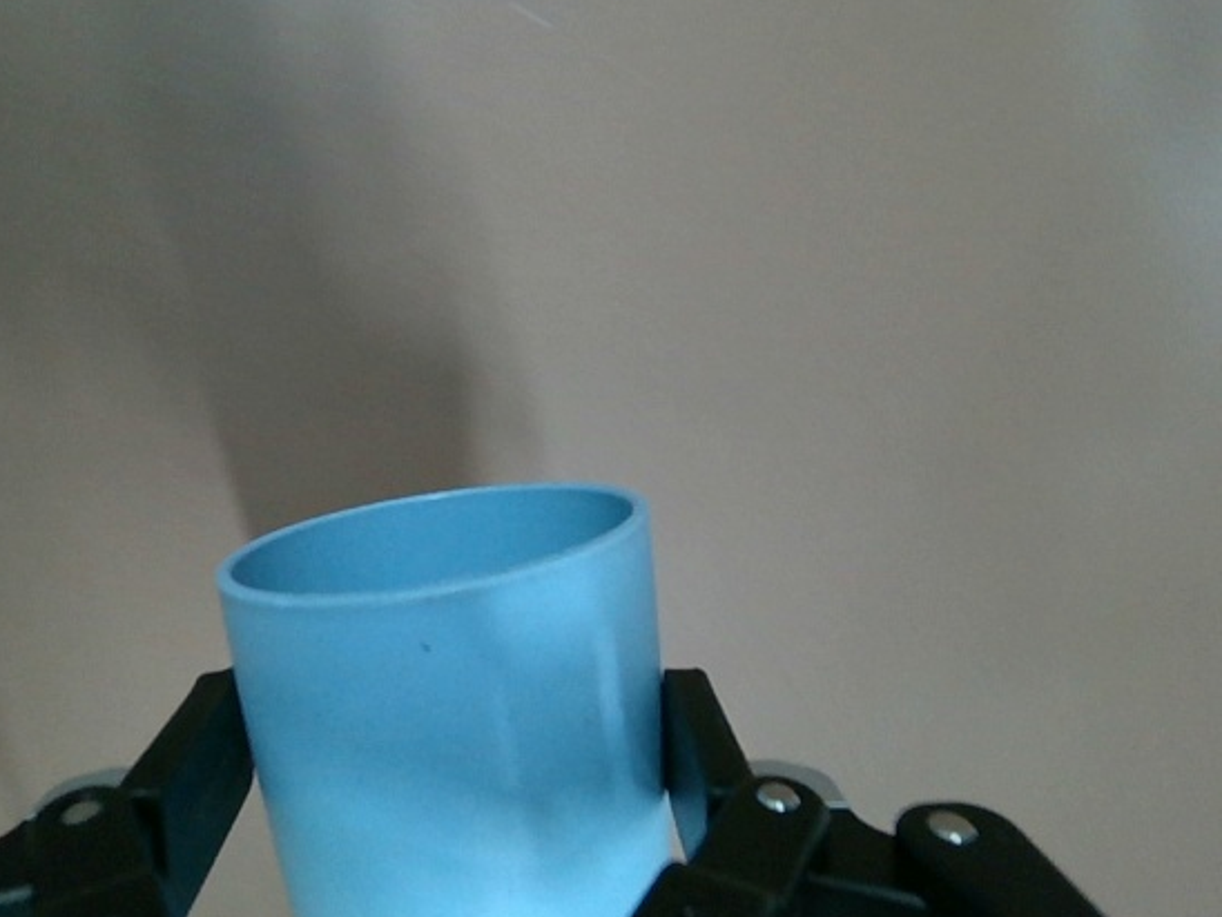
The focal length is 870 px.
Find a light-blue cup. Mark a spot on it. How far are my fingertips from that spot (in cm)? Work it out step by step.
Where the fingertips would meet: at (457, 710), depth ≈ 16.4 cm
Light-blue cup: at (447, 661), depth ≈ 12.0 cm
Ahead = object depth − fingertip depth = 12.0 − 16.4 = -4.4 cm
Right of the fingertips ≈ 0.1 cm
Down from the fingertips ≈ -2.3 cm
Straight-line distance = √(ahead² + right² + down²) = √((-4.4)² + 0.1² + (-2.3)²) = 5.0 cm
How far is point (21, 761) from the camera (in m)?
0.24
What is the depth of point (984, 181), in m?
0.27
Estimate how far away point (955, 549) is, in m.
0.28
